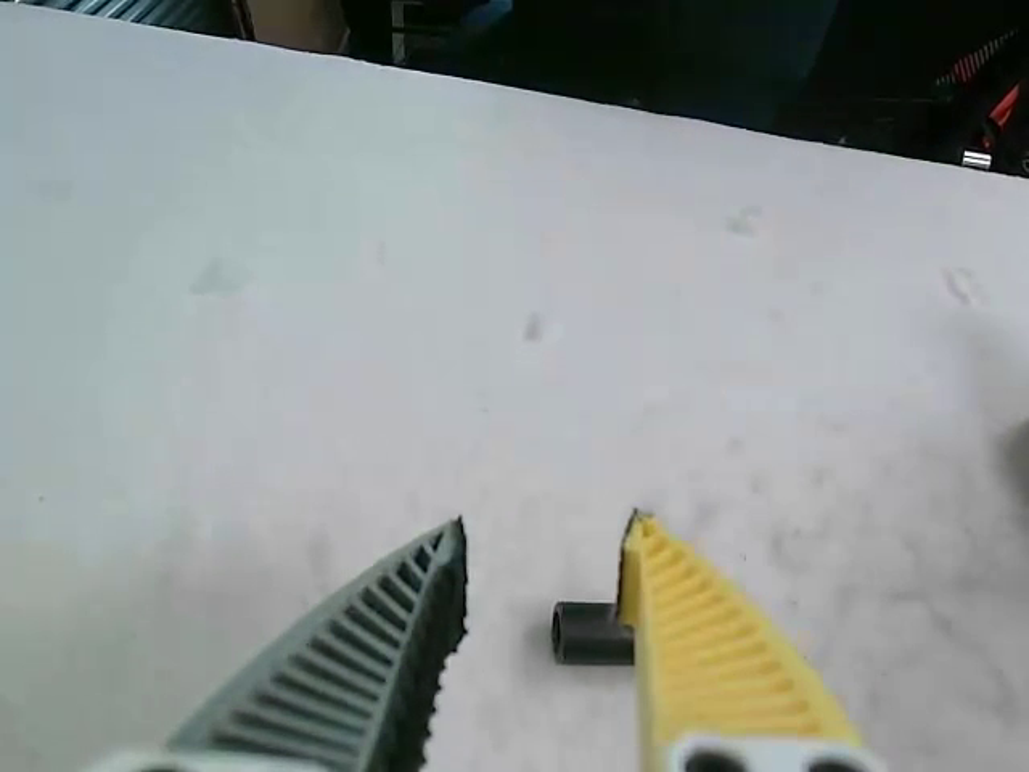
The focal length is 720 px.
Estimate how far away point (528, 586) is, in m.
0.22
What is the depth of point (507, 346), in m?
0.28
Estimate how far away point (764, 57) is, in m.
0.42
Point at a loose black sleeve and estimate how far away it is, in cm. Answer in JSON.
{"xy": [590, 631], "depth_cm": 20.1}
